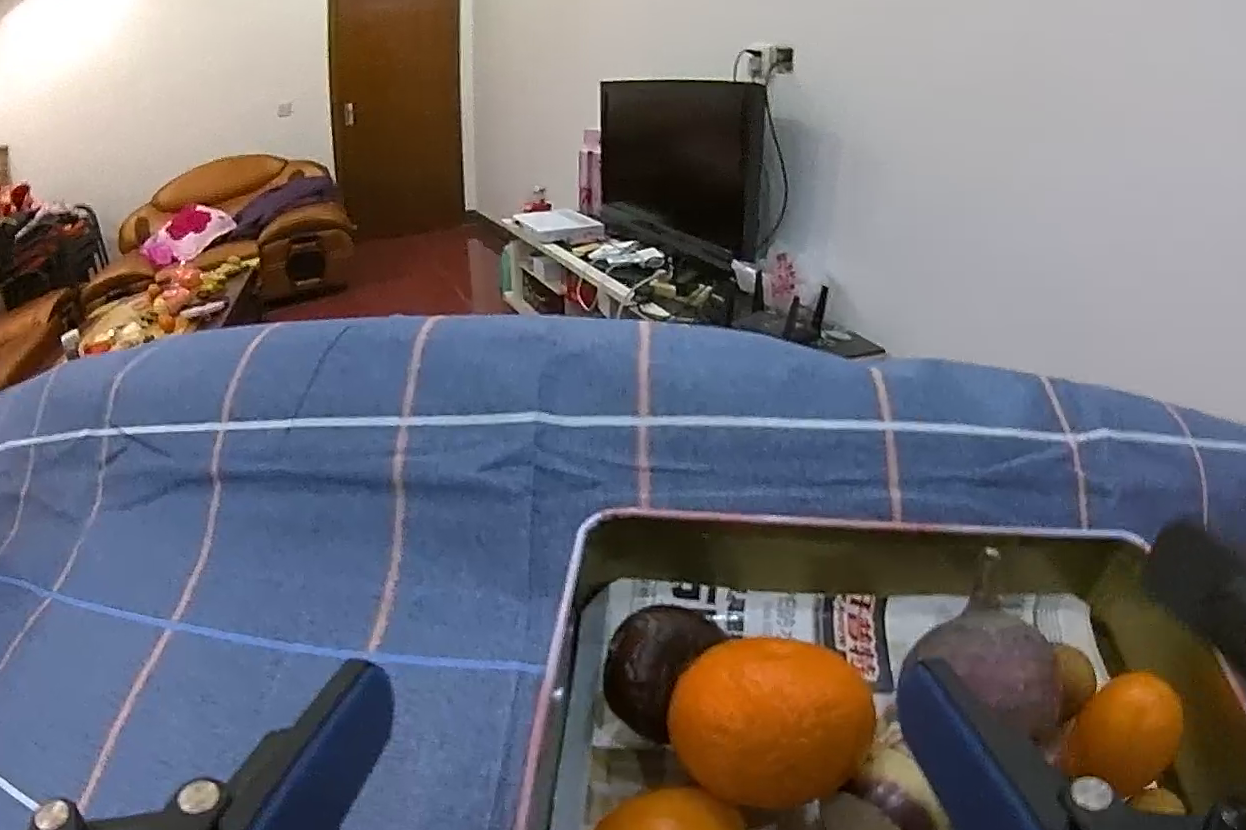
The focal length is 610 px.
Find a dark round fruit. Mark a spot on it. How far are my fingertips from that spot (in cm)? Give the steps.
Where the fingertips would meet: pixel (641, 650), depth ~ 13.1 cm
Dark round fruit: pixel (650, 672), depth ~ 15.1 cm
Ahead = object depth - fingertip depth = 15.1 - 13.1 = 2.0 cm
Right of the fingertips ~ 0.2 cm
Down from the fingertips ~ 1.1 cm
Total distance = sqrt(ahead**2 + right**2 + down**2) = sqrt(2.0**2 + 0.2**2 + 1.1**2) = 2.3 cm
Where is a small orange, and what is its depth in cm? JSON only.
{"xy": [1123, 731], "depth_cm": 12.9}
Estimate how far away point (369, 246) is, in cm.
366.1
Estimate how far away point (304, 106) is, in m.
2.933
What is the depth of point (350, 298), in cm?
281.1
